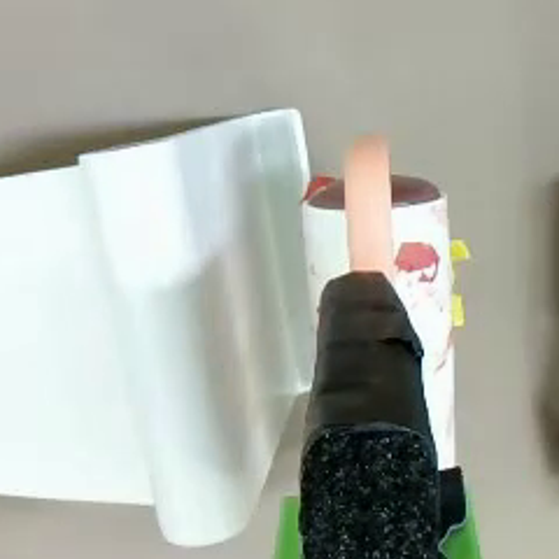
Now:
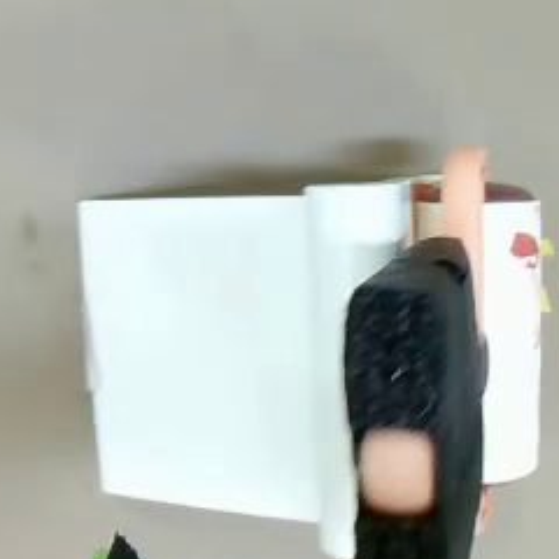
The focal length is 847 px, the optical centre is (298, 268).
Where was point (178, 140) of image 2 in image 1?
out of view
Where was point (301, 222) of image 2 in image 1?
[88, 192]
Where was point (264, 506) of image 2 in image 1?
[108, 491]
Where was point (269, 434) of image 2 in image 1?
[97, 417]
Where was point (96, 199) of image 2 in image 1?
out of view
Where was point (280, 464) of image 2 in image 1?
[114, 447]
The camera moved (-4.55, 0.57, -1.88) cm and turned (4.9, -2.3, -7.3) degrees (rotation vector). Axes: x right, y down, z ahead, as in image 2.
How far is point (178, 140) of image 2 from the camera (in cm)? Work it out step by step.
Match in image 1: out of view, so can't triangulate
Depth ≈ 28.5 cm
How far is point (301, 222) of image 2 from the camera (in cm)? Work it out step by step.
Match in image 1: (88, 192)
Lens distortion: small
Without the rotation = (88, 192) rotated by (-4.9, 2.3, 7.3) degrees = (131, 241)
Parallax in x = 131 − 301 = -170 px
Pixels from centre = 131 − 298 = -167 px
Depth = (focal length × move right − pixels from centre × move ahead) / parallax = (847 × (-4.55) − (-167) × (-1.88)) / (-170) = (-3853.85 − 313.96) / (-170) = -4167.81 / (-170) = 24.5 cm
